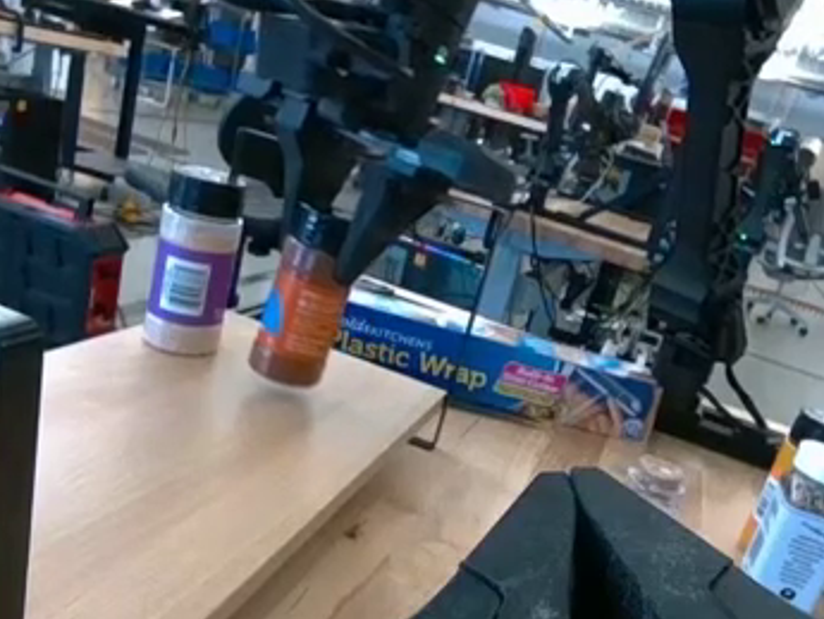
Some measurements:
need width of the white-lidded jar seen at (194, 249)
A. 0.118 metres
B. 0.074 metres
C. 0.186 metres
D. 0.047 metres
D
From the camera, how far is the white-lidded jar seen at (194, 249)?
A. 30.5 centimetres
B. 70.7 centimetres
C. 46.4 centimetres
C
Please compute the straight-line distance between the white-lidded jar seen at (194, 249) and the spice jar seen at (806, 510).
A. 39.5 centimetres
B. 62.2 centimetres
A
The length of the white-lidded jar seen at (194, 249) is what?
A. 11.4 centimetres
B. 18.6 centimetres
A
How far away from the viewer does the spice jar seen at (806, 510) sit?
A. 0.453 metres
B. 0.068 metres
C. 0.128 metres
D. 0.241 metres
A
